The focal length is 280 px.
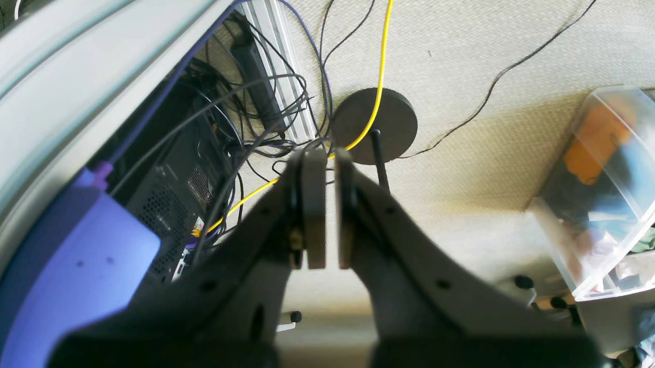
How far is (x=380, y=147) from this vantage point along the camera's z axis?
2.383 ft

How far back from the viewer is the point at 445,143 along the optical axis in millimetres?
789

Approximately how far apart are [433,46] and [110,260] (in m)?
0.663

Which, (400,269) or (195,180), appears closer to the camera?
(400,269)

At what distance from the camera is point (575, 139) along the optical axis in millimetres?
732

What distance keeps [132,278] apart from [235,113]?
627 millimetres

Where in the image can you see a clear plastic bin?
[602,194]

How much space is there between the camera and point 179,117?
1.731ft

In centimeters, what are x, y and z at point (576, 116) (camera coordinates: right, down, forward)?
(63.5, -17.3, 71.4)

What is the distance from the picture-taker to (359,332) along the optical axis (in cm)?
206.4

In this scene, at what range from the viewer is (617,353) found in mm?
1109

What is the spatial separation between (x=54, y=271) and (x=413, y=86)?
0.693m

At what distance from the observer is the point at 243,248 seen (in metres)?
0.071

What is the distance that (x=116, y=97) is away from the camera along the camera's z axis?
0.154 m

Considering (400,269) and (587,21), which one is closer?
(400,269)

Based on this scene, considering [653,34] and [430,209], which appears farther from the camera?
[430,209]

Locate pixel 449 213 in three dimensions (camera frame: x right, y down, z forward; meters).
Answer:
(0.442, 0.107, 1.022)

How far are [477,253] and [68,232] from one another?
1.379 m

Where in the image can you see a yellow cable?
(381,75)
